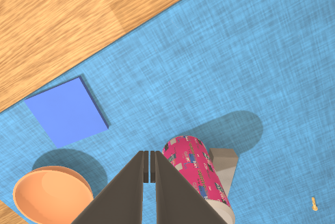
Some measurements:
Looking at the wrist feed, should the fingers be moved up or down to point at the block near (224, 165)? down
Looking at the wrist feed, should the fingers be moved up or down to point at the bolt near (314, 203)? down
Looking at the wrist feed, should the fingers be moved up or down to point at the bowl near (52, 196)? down
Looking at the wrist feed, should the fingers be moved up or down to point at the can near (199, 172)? down
